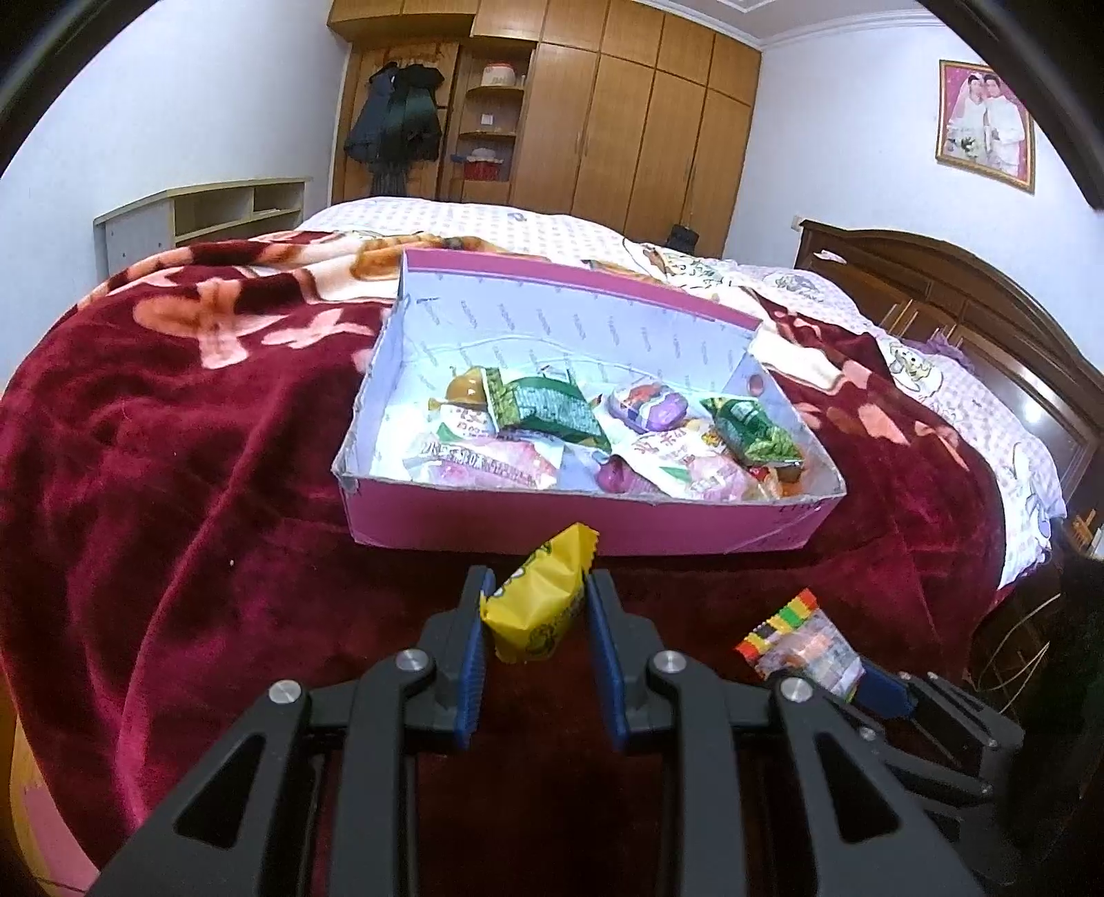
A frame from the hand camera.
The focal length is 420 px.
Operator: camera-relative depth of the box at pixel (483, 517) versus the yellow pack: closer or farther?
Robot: farther
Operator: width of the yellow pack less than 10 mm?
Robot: Nope.
